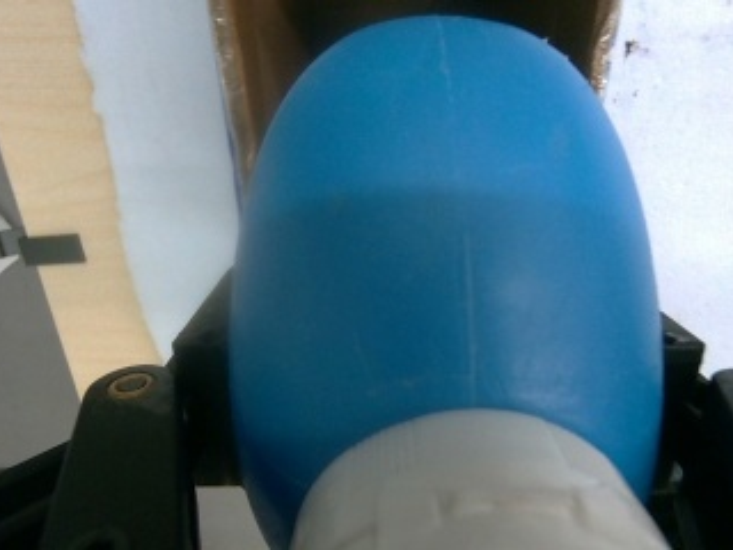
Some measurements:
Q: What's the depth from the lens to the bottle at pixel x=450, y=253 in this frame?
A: 6.5 centimeters
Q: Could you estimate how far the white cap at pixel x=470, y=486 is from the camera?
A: 5.1 centimeters
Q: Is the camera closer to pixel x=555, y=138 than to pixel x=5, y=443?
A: yes
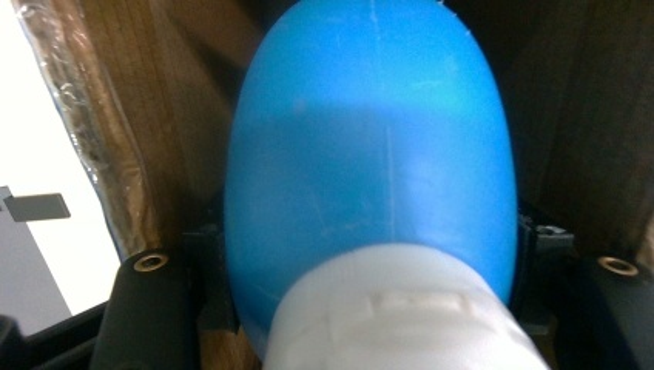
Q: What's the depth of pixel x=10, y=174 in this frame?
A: 24.7 centimeters
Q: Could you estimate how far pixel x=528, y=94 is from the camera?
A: 9.2 centimeters
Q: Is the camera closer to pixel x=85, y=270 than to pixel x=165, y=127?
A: no
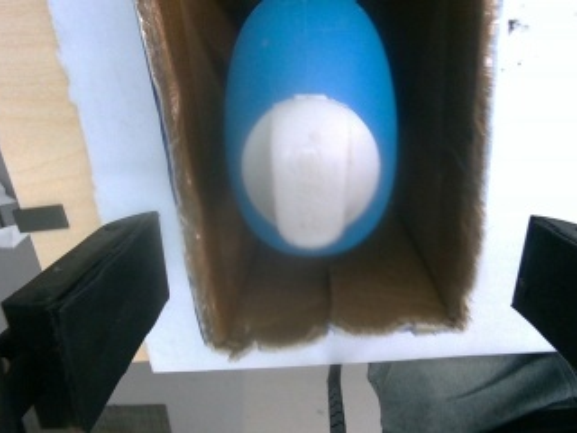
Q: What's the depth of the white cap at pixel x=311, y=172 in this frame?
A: 8.7 centimeters
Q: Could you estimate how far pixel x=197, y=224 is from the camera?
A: 13.8 centimeters
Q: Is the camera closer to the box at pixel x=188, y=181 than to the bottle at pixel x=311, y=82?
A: no
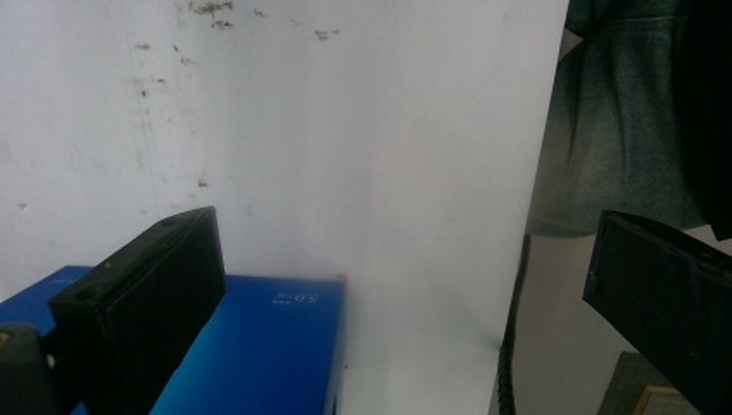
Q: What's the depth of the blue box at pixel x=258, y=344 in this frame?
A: 24.3 centimeters
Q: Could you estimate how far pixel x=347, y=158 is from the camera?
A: 28.5 centimeters
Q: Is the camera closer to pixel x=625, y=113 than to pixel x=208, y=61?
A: no
